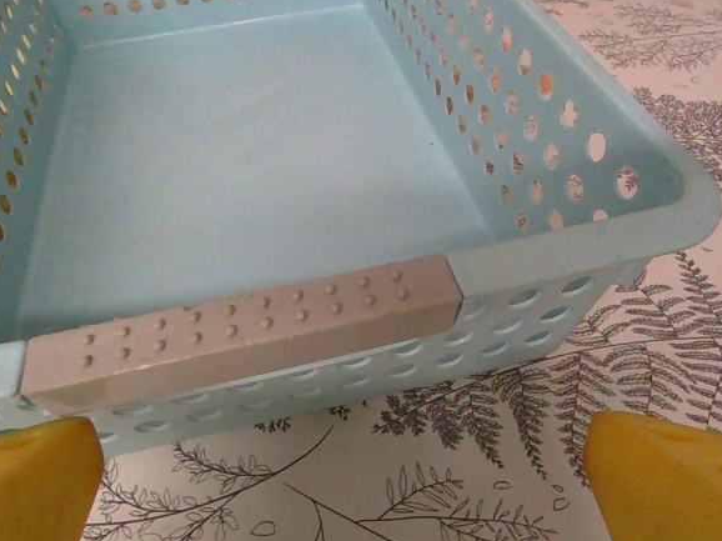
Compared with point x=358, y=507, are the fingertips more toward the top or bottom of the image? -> top
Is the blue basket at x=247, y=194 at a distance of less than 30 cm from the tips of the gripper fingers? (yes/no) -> yes
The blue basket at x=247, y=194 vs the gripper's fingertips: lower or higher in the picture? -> higher
